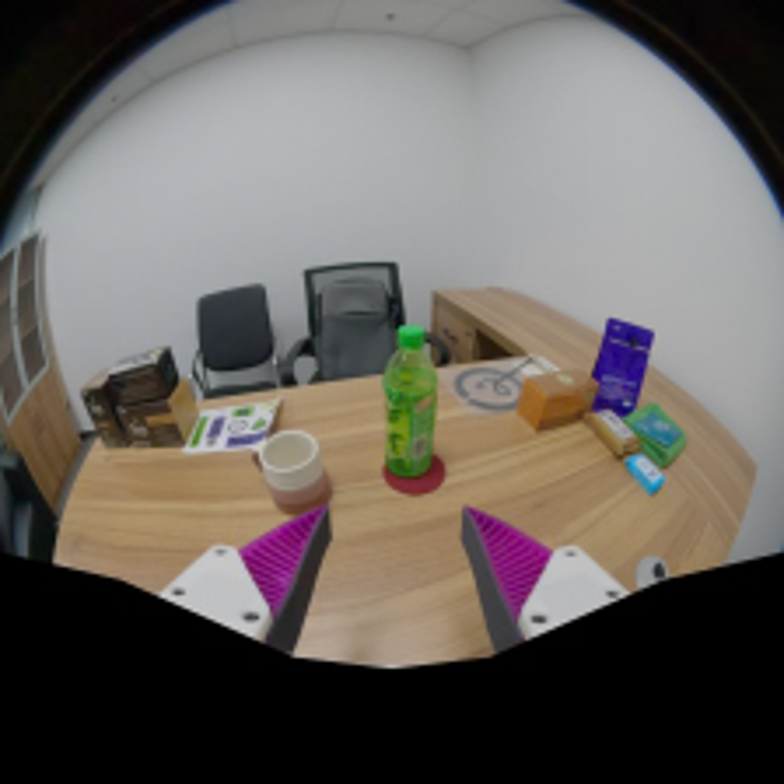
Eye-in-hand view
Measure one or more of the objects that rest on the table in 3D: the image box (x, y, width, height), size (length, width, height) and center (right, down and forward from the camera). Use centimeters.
1. white and pink mug: [252, 430, 80, 84]; [8.1, 7.7, 7.9]; [-12.4, 10.6, 36.2] cm

